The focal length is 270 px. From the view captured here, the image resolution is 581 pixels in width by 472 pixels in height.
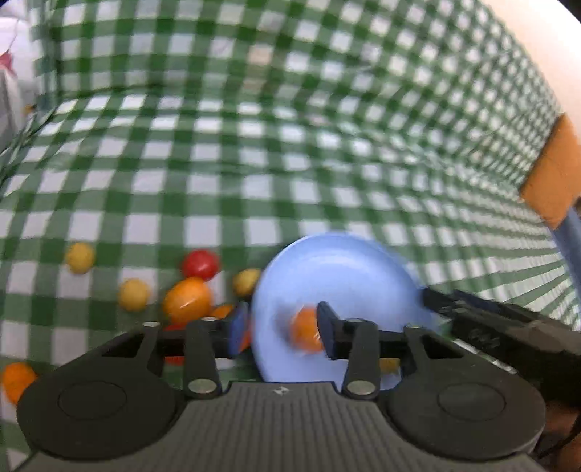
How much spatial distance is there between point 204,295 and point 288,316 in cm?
7.8

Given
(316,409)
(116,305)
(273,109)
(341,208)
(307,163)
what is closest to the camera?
(316,409)

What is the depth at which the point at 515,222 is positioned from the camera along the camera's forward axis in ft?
1.91

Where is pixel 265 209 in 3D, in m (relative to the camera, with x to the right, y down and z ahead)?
(-0.020, -0.036, 0.299)

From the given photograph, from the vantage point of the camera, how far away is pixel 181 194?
0.27 meters

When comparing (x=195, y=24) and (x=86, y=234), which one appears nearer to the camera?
(x=86, y=234)

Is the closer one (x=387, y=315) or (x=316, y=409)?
(x=316, y=409)

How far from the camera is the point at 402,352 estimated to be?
3.31 inches

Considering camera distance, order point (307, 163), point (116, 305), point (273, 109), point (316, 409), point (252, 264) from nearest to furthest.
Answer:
1. point (316, 409)
2. point (116, 305)
3. point (252, 264)
4. point (307, 163)
5. point (273, 109)

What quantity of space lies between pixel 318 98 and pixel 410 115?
216mm

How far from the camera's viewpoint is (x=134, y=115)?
0.31 meters

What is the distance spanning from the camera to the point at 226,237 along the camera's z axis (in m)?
0.27

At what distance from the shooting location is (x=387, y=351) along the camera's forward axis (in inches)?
3.49

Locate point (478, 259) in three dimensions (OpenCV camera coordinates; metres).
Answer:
(0.353, 0.031, 0.396)

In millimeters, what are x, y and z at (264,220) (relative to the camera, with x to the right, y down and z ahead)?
(-21, -24, 292)

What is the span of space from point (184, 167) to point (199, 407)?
0.948 feet

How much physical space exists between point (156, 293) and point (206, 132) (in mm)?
229

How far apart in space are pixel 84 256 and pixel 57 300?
49 mm

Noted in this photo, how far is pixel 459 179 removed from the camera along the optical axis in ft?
1.69

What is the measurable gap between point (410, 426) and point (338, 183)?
0.34 meters

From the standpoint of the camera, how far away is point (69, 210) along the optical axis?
21.1cm

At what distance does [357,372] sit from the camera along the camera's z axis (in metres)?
0.07

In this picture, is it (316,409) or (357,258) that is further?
(357,258)
